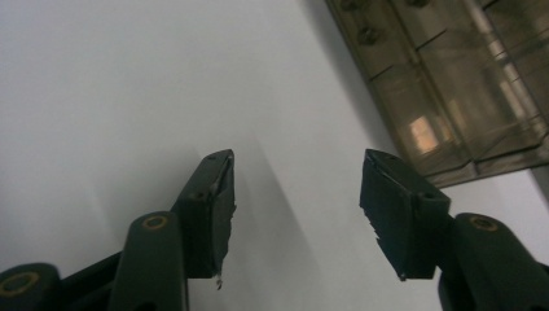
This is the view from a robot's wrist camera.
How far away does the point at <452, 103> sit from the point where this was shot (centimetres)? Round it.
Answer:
Around 16 centimetres.
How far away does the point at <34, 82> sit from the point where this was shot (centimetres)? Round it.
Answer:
Around 10 centimetres.
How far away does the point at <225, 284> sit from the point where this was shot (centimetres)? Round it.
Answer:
Around 11 centimetres.
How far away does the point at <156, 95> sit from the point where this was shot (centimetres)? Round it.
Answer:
Around 12 centimetres.
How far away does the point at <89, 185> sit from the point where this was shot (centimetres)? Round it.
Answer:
Around 10 centimetres.
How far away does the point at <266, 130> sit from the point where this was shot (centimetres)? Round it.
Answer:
Around 14 centimetres.
